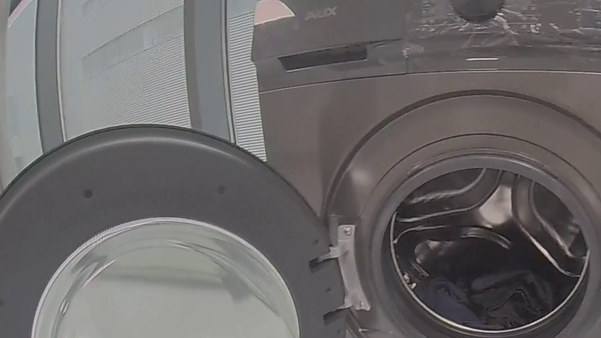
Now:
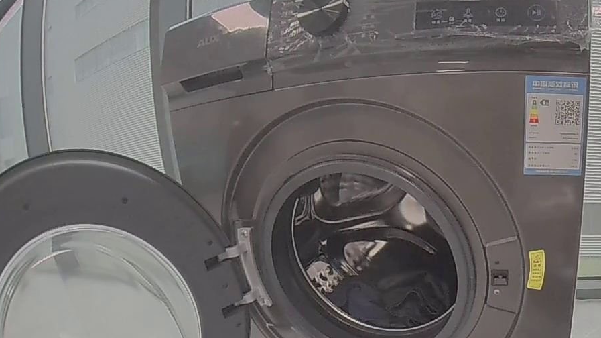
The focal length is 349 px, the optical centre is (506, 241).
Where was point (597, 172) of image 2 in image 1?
out of view
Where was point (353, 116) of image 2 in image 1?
[501, 109]
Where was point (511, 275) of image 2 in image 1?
out of view
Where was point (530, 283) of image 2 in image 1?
out of view
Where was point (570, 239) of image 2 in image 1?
out of view
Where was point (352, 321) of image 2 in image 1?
[450, 324]
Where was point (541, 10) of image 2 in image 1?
out of view
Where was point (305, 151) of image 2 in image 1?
[438, 143]
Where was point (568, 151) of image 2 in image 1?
out of view
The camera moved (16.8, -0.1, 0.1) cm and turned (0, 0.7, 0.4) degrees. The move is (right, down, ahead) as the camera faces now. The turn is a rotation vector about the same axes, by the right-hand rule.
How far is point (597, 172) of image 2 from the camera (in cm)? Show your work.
In image 1: out of view, so can't triangulate
Estimated depth ≈ 116.9 cm
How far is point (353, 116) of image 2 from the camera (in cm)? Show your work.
In image 1: (501, 109)
Lens distortion: too large to triangulate
Estimated depth ≈ 37.6 cm
